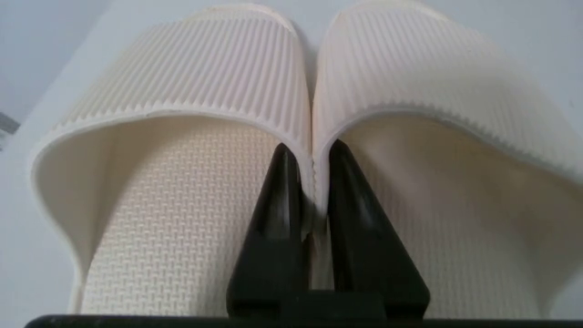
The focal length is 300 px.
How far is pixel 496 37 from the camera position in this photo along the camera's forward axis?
0.163 metres

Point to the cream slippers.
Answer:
(182,100)

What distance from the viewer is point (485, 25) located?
0.166 meters

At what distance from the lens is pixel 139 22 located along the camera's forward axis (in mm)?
185

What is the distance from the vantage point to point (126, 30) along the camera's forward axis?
186 millimetres
